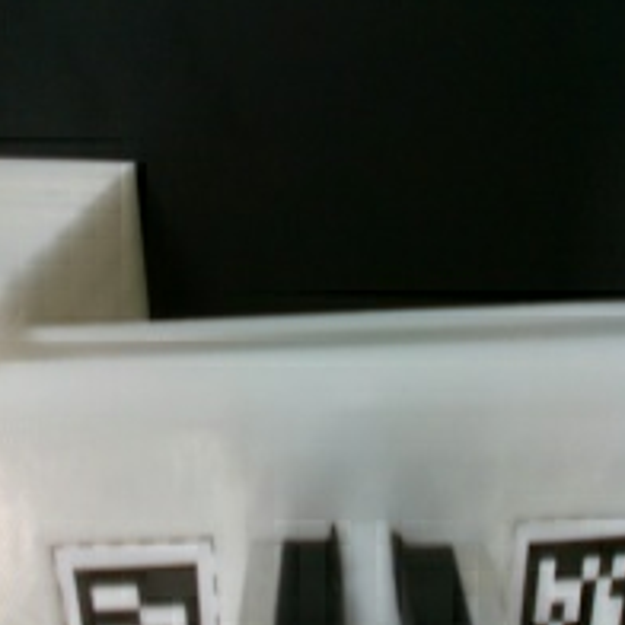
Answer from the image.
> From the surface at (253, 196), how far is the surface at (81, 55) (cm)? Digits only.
4.5
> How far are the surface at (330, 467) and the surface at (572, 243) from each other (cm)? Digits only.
6.8
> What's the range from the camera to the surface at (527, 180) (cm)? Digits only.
11.9
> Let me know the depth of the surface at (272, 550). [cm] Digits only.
11.0
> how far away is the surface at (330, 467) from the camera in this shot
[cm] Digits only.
10.7
